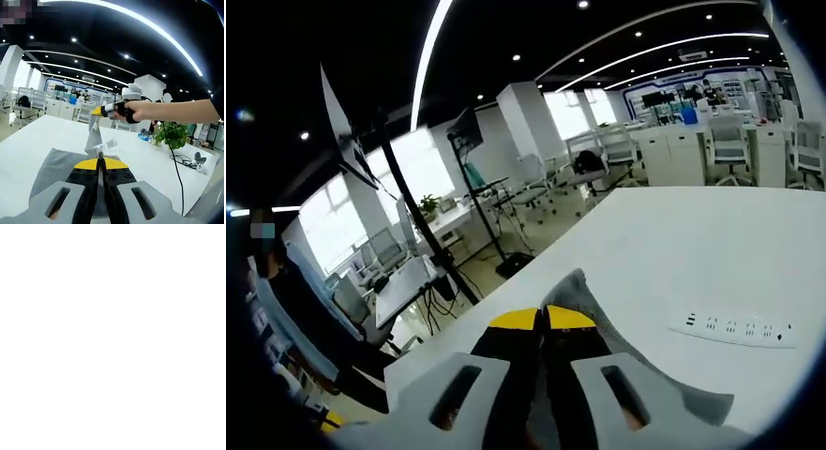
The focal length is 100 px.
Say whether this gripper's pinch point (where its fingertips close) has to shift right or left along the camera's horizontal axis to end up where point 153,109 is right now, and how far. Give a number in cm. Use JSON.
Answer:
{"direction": "right", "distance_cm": 13.2}

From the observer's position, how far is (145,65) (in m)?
3.326

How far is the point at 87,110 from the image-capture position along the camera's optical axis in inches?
112.14

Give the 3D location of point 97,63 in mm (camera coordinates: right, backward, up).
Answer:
(-652, -4179, 2274)

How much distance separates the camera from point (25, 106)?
1.745 metres

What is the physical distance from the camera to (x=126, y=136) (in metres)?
1.067

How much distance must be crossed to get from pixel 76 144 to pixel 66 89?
545.8cm

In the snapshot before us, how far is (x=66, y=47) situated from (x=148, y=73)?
3549mm

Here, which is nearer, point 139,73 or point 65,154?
point 65,154

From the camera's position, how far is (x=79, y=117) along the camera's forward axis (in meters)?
2.743

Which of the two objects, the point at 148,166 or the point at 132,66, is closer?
the point at 148,166

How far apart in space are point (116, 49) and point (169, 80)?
8.607 ft

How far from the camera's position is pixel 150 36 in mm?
1889

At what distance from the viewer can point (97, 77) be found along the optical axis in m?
5.184

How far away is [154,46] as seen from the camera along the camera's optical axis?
7.282 ft

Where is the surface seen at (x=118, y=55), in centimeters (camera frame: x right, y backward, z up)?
(27.7, -316.9, 205.3)

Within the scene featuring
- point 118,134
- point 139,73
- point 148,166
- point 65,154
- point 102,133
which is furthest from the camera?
point 139,73

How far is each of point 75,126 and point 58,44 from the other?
3678mm

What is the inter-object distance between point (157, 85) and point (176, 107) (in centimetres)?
398.4

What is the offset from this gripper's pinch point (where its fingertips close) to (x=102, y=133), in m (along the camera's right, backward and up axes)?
(-0.080, -0.815, -0.157)

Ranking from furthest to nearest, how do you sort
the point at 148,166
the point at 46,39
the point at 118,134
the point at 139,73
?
the point at 139,73
the point at 46,39
the point at 118,134
the point at 148,166

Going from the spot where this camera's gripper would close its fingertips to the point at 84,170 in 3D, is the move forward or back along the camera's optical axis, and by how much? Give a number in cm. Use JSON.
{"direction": "back", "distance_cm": 4.5}

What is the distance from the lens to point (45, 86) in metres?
4.904

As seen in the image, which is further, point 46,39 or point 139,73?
point 139,73

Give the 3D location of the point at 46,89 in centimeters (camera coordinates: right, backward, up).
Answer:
(-391.1, -489.7, 136.1)

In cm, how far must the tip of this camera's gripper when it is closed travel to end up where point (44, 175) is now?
28.2

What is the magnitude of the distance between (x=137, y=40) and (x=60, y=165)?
306.3cm
